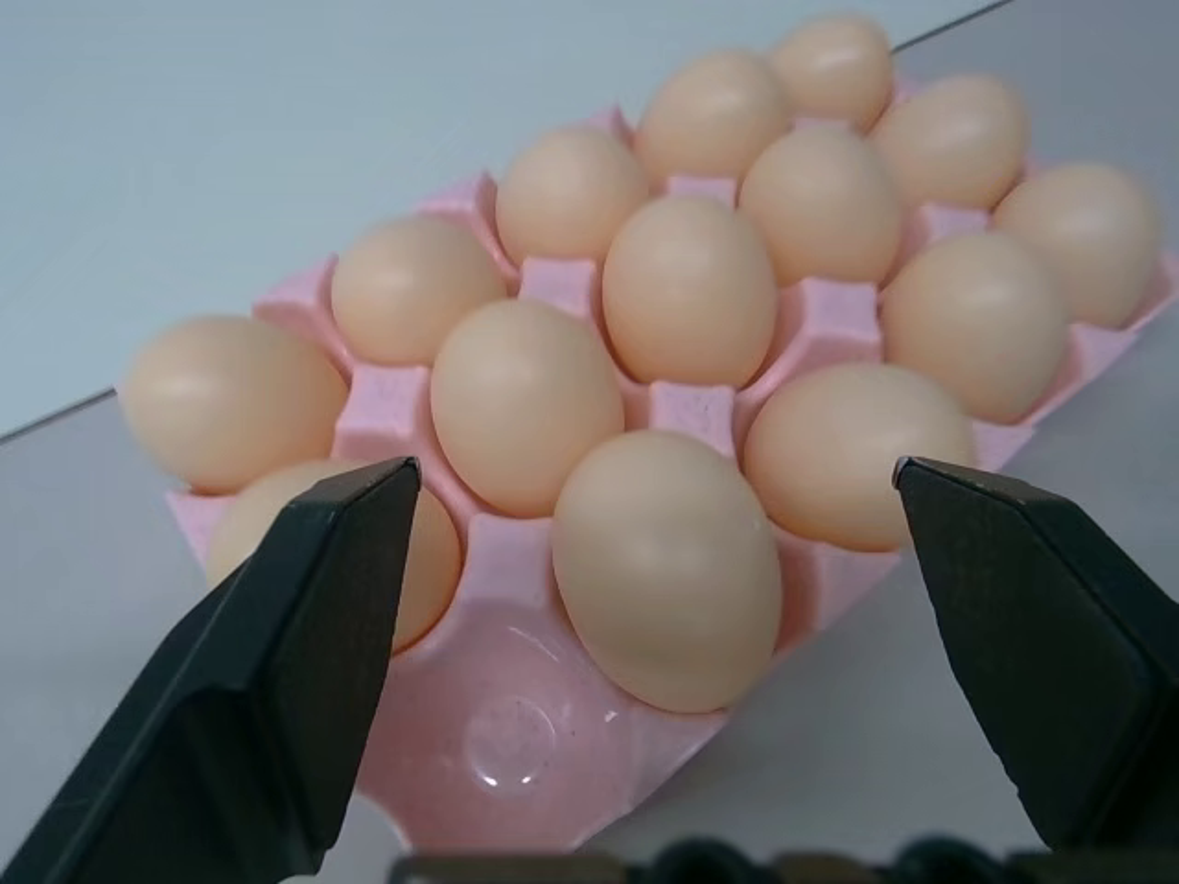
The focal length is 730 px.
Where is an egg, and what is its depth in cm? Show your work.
Pixel: (664, 573)
Edges: (605, 442), (736, 702)
Apparent span = √((736 − 605)² + (702 − 442)²) = 291 px
Actual span ≈ 5.0 cm
Depth = focal length × actual span / apparent span = 730 × 5.0 / 291 = 12.5 cm
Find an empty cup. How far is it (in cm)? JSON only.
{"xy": [501, 739], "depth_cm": 14.0}
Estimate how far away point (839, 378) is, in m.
0.142
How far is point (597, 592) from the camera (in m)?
0.120
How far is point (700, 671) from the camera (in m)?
0.117
